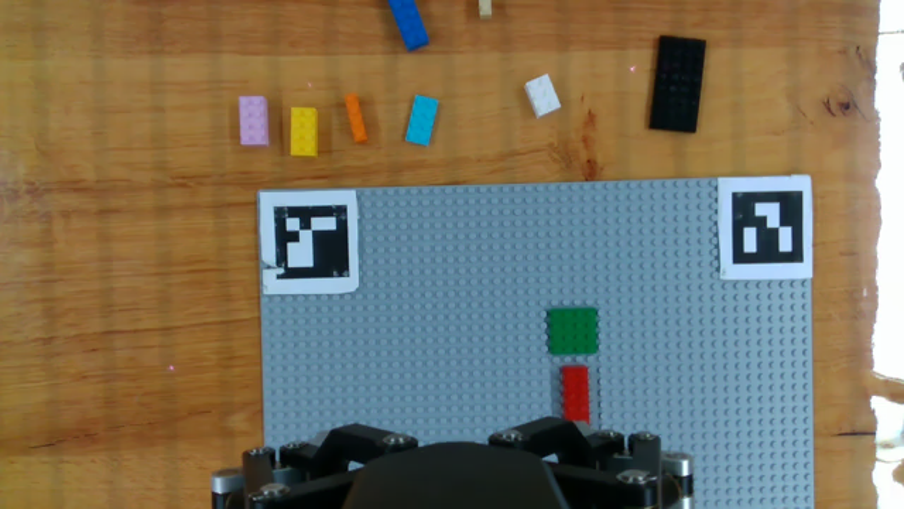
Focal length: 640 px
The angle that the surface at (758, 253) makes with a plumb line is 89 deg.
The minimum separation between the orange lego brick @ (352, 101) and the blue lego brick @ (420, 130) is 2.7 centimeters.
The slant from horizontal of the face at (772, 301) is 1 deg.
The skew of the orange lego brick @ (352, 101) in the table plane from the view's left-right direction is 79 deg.
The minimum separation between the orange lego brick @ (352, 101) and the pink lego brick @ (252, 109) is 5.3 centimeters.
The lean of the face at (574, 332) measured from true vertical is 88 deg.
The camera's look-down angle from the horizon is 89 deg.
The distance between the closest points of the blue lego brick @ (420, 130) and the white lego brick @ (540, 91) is 6.2 centimeters.
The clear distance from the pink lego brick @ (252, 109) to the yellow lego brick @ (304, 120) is 1.5 centimeters.
